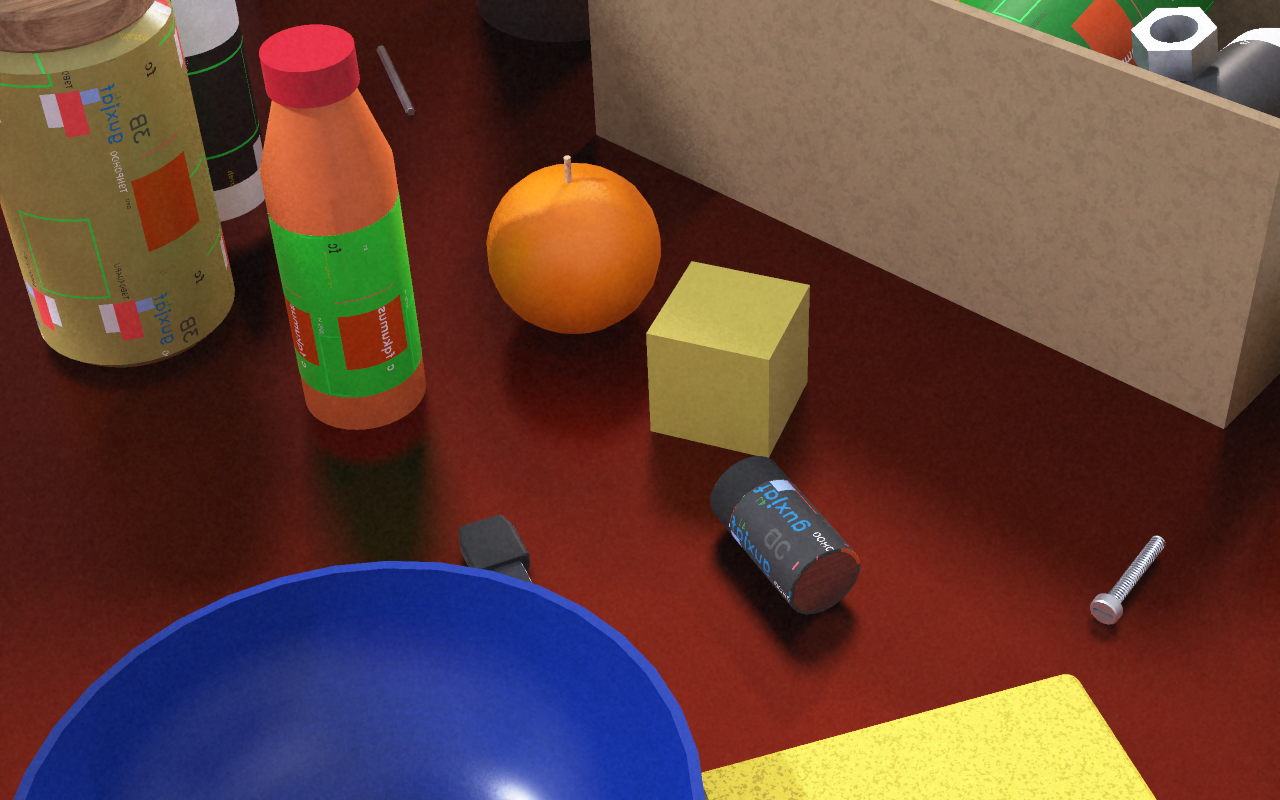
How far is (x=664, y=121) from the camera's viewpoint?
0.772 metres

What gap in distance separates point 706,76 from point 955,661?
27.7 cm

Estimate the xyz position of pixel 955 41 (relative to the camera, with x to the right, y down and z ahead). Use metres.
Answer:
(0.108, -0.123, 0.642)

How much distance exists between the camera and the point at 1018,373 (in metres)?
0.674

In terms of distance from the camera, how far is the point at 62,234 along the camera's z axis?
0.651 m

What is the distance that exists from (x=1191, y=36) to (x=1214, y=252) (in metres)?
0.104

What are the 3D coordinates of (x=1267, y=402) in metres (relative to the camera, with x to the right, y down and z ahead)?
(0.220, 0.001, 0.657)

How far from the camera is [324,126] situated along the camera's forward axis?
59.3 centimetres

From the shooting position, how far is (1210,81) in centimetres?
66.0

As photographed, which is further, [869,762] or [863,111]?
[863,111]

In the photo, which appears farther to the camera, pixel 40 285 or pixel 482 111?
pixel 482 111

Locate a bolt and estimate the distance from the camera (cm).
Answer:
[1113,600], 57.5 cm

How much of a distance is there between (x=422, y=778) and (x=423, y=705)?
0.021 meters

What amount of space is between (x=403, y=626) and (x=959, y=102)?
274 millimetres

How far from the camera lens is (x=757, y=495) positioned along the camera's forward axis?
59.4 centimetres

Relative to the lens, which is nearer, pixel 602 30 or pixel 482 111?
pixel 602 30

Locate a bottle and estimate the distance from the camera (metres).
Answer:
[338, 233], 0.610 metres

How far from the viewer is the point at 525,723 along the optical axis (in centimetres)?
52.9

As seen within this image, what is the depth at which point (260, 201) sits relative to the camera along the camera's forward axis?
0.776m
